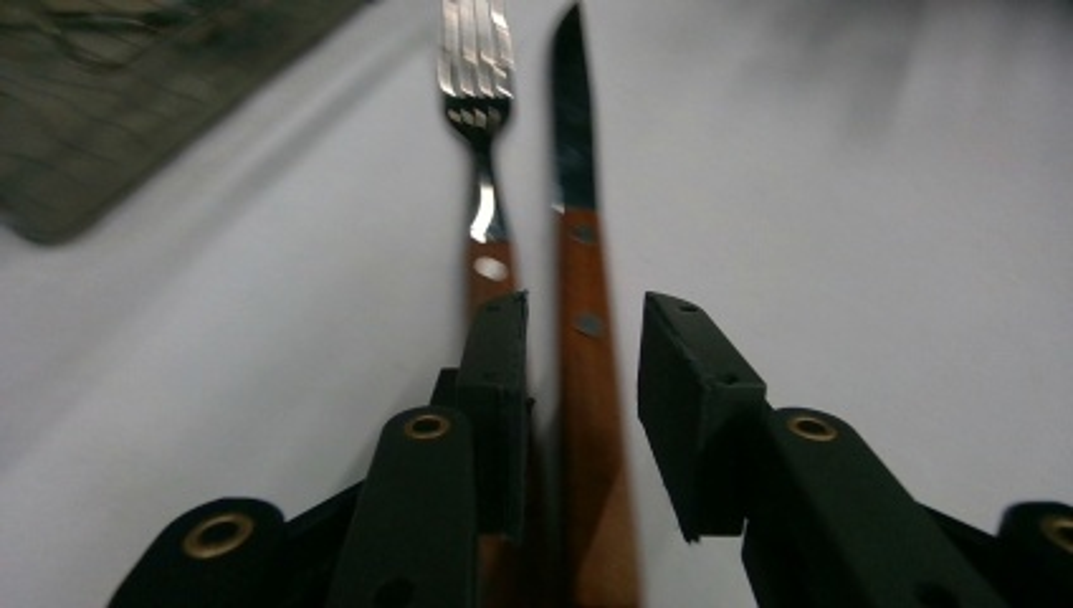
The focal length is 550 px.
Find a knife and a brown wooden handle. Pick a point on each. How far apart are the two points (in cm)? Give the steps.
Knife: pixel (598, 513), depth ≈ 9.6 cm
Brown wooden handle: pixel (489, 257), depth ≈ 14.7 cm
Difference across the image ≈ 5.4 cm
Depth difference = 14.7 − 9.6 = 5.1 cm
Total distance = √(difference across the image² + depth difference²) = √(5.4² + 5.1²) = 7.4 cm
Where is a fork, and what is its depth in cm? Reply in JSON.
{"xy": [474, 69], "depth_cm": 19.1}
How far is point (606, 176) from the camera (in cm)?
17.1
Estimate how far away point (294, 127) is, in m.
0.171
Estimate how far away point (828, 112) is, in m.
0.193
